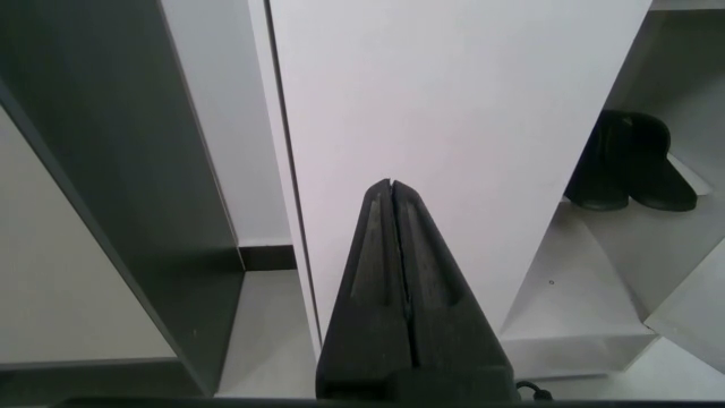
* **the point at <5, 110> depth:** 259 mm
* **range to the point at <561, 353>:** 591 mm
* **depth of the point at <270, 166>:** 611 mm
* **camera range to the point at <137, 34>:** 405 mm
* **the point at <237, 41> depth value:** 485 mm
* **the point at <339, 74> depth (from camera):** 253 mm
